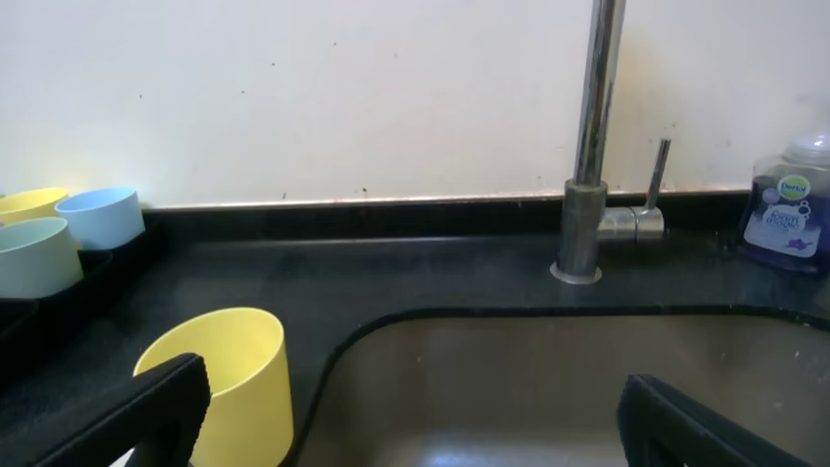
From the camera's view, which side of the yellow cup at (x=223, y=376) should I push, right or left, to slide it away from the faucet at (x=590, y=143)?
right
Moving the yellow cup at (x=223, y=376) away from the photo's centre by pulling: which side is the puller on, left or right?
left
